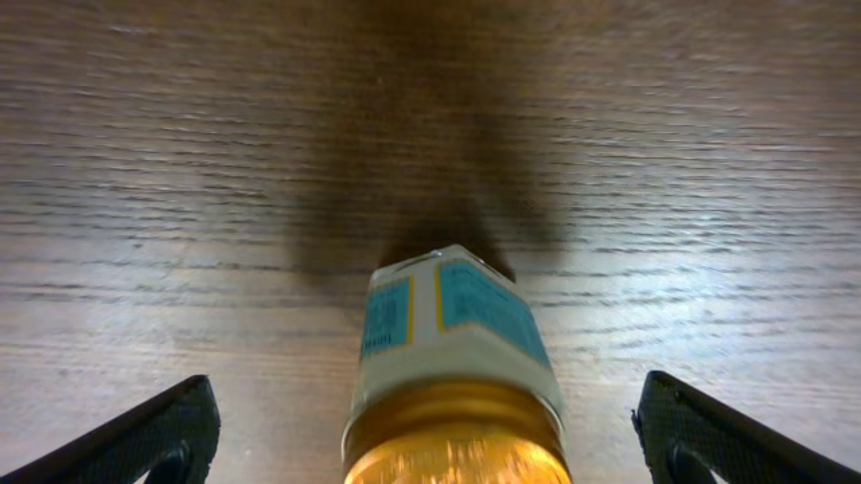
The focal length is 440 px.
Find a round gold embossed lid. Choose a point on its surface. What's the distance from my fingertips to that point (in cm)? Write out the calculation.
Where the fingertips would meet: at (427, 397), depth ≈ 9.5 cm
Round gold embossed lid: at (452, 430), depth ≈ 6.4 cm
Ahead = object depth - fingertip depth = 6.4 - 9.5 = -3.1 cm
Right of the fingertips ≈ 0.4 cm
Down from the fingertips ≈ -0.6 cm
Straight-line distance = √(ahead² + right² + down²) = √((-3.1)² + 0.4² + (-0.6)²) = 3.2 cm
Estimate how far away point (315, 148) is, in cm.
9.4
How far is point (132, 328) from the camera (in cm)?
11.7
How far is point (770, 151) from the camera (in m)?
0.097
